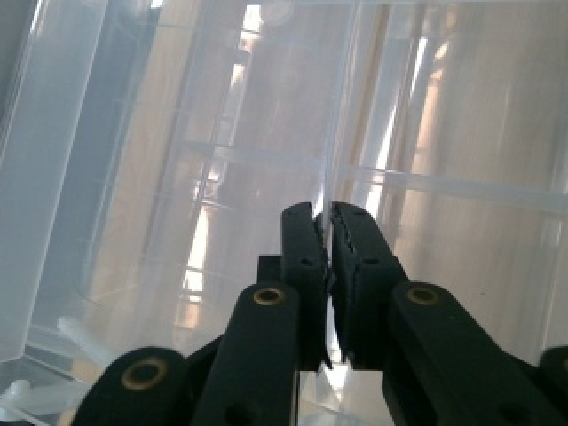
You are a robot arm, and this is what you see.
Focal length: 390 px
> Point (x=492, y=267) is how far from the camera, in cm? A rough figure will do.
approx. 25 cm
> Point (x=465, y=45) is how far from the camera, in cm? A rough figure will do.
approx. 27 cm
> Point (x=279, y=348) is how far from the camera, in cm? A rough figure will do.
approx. 6 cm
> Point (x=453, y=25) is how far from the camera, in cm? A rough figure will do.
approx. 27 cm
